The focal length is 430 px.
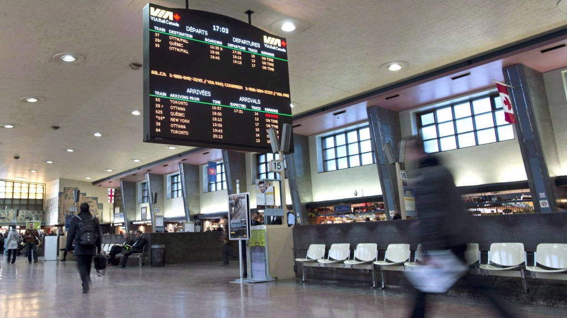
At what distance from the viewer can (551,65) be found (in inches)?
480

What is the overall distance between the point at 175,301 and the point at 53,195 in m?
31.9

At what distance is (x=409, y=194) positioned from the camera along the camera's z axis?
11.0 metres

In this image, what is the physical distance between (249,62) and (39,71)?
246 inches

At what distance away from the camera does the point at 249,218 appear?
9.00 metres

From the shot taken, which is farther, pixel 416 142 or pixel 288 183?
pixel 288 183

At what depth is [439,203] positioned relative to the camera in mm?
3021

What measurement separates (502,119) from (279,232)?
9.31 metres

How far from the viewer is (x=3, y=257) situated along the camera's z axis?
80.9 feet

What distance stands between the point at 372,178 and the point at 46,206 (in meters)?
30.1

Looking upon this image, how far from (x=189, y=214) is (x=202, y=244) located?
29.2 feet

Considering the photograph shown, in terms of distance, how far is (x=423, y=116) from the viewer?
16375mm

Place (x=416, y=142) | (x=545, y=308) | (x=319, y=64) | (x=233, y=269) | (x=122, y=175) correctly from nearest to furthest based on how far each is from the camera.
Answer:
(x=416, y=142) < (x=545, y=308) < (x=319, y=64) < (x=233, y=269) < (x=122, y=175)

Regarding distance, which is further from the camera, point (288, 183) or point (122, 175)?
point (122, 175)

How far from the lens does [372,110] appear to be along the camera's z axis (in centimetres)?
1535

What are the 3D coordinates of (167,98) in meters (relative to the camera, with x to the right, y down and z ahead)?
(-1.75, -0.91, 6.42)

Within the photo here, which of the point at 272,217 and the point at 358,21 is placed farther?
the point at 272,217

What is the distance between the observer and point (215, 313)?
5398 millimetres

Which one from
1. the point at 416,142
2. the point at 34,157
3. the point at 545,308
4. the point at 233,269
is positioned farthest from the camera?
the point at 34,157

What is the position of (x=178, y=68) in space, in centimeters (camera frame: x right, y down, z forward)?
(-163, -140, 657)

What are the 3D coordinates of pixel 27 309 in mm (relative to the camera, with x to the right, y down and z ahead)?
(-3554, 2087, 5906)

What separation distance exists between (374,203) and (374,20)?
10247 millimetres

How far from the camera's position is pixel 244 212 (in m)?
9.02
